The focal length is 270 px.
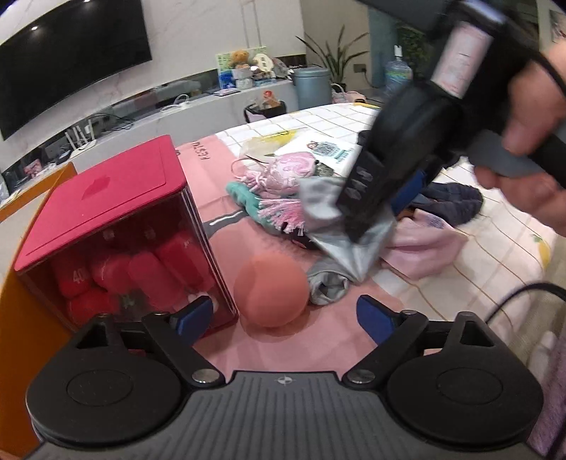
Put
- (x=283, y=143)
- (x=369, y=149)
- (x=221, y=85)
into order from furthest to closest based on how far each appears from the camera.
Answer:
(x=221, y=85) > (x=283, y=143) > (x=369, y=149)

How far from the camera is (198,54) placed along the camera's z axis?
138.9 centimetres

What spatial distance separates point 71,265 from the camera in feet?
0.37

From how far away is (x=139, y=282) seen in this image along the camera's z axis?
138mm

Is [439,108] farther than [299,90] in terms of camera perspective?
No

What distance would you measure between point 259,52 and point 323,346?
6.441ft

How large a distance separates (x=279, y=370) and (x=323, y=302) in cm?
5.9

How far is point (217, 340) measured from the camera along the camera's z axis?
17.6cm

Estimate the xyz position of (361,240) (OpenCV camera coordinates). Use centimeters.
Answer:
(5.5, 0.4, 18.4)

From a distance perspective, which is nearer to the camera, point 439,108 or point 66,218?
point 439,108

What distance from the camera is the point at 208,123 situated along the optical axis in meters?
1.48

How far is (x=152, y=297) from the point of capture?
0.481ft

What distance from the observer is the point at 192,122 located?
56.50 inches

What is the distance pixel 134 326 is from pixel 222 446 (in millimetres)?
64

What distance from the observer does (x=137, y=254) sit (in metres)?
0.13

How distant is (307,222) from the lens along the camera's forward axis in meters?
0.20

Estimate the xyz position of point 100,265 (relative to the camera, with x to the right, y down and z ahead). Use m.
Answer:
(-0.103, 0.017, 0.122)

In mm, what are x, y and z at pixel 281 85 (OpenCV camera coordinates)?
(-21, -982, 1540)

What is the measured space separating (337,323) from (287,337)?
36 millimetres

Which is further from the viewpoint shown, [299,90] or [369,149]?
[299,90]

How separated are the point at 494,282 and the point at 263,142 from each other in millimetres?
310

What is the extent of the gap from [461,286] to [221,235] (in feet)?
0.75

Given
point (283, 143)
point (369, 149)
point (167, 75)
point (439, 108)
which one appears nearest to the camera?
point (439, 108)
